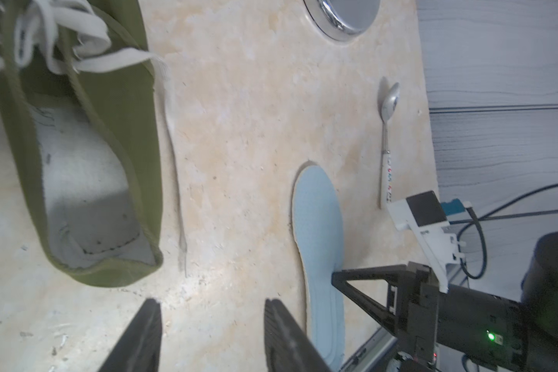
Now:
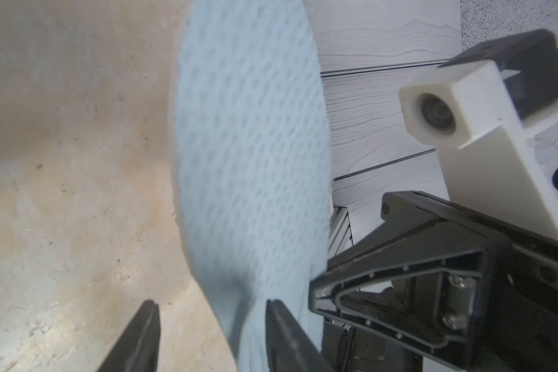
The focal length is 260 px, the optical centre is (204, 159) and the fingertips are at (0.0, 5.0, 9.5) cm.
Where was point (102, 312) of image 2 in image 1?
[237, 284]
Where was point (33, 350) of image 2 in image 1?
[199, 294]
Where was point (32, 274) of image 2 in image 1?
[204, 245]
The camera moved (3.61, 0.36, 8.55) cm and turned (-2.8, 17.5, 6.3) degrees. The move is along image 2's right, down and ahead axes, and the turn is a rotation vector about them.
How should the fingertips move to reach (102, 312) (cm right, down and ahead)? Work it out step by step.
Match in image 1: (237, 284)
Lens distortion: small
With the camera's turn undone = (237, 284) rotated by (2.8, -17.5, -6.3) degrees = (170, 269)
Parallax in x = 170 - 102 = 68 px
Pixels from centre = 170 - 204 = -34 px
Depth = (focal length × move right - pixels from centre × move ahead) / parallax = (260 × 3.61 - (-34) × 8.55) / 68 = (938.6 - (-290.7)) / 68 = 1229.3 / 68 = 18.1 cm
Right of the camera ≈ -7.1 cm
Down from the camera ≈ 9.9 cm
Offset = (right, down, depth) - fingertips = (-7.1, 9.9, 18.1) - (0.0, 5.0, 9.5) = (-7.1, 4.9, 8.6) cm
Is that point where the fingertips would close? no
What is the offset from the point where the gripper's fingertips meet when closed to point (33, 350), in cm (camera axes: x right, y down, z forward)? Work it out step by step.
Match in image 1: (199, 294)
Lens distortion: small
With the camera's turn undone = (199, 294) rotated by (2.8, -17.5, -6.3) degrees = (133, 288)
Parallax in x = 133 - 33 = 100 px
Pixels from centre = 133 - 204 = -71 px
Depth = (focal length × move right - pixels from centre × move ahead) / parallax = (260 × 3.61 - (-71) × 8.55) / 100 = (938.6 - (-607.05)) / 100 = 1545.65 / 100 = 15.5 cm
Right of the camera ≈ -10.3 cm
Down from the camera ≈ 10.7 cm
Offset = (right, down, depth) - fingertips = (-10.3, 10.7, 15.5) - (0.0, 5.0, 9.5) = (-10.3, 5.7, 6.0) cm
Is that point where the fingertips would close? no
